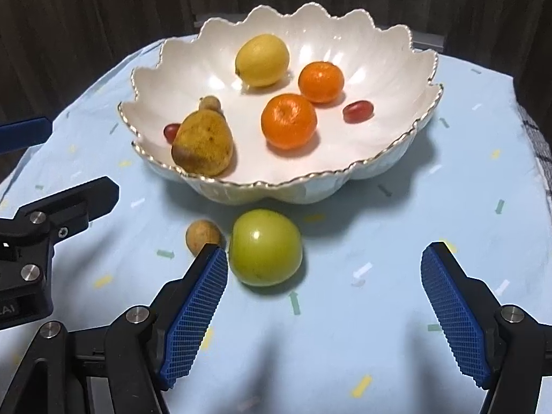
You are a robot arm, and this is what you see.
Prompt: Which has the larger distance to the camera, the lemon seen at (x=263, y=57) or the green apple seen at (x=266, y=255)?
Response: the lemon

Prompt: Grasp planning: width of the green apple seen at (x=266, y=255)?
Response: 4.2 cm

